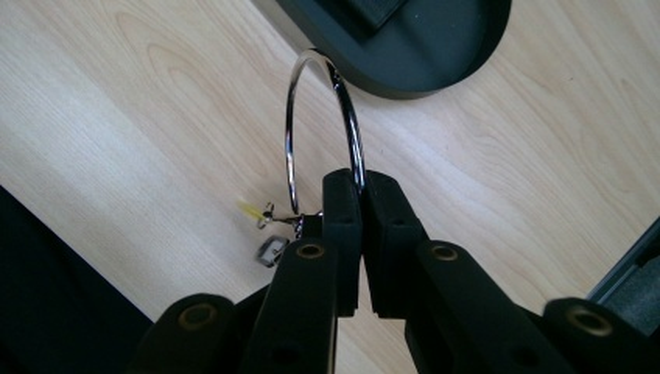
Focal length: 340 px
[request] How far off is the point at (172, 165) from whoever took this picture (millimeters)?
[reply] That's 248 mm.
[request] farther from camera: the point at (525, 303) than the point at (97, 176)? (yes/no)
[reply] yes
[request] How far from the camera would you say the point at (307, 147) is (millimeters)?
[reply] 263 mm from the camera.
[request] How far off is the point at (547, 354) from whoever took this picture (millimeters)?
[reply] About 47 mm.
[request] Camera-to-point at (559, 75) range (millimeters)?
[reply] Depth: 296 mm.
[request] what depth is the point at (584, 117) at
I need it in millimeters.
[reply] Somewhere near 301 mm.
